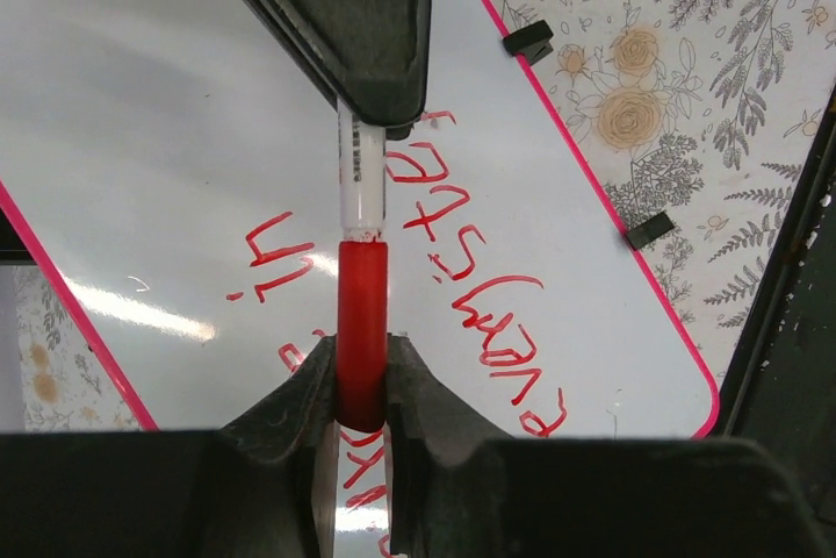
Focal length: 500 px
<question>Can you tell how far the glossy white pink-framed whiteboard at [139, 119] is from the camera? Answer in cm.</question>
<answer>24.7 centimeters</answer>
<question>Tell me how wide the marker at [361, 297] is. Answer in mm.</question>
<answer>11 millimeters</answer>
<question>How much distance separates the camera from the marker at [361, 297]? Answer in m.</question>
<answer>0.112 meters</answer>
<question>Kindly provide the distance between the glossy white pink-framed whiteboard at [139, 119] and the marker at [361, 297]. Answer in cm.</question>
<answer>19.6 centimeters</answer>
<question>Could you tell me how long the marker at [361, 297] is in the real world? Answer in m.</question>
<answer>0.069 meters</answer>
